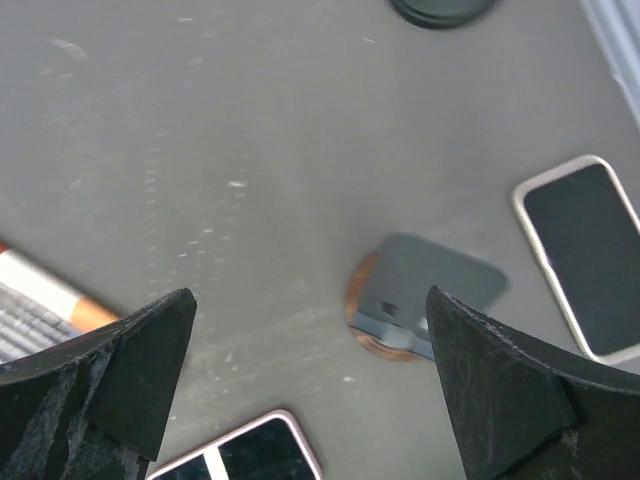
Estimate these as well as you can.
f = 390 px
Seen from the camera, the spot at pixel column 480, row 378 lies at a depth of 4.0in.
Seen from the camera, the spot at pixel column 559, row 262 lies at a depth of 12.1in.
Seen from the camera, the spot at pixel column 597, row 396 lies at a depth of 2.4in.
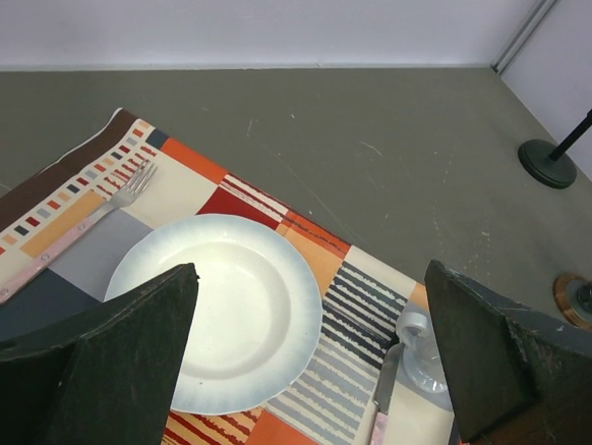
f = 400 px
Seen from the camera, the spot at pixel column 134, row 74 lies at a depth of 23.7in.
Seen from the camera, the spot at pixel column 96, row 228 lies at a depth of 17.6in.
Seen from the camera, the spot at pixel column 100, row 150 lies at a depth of 20.0in.
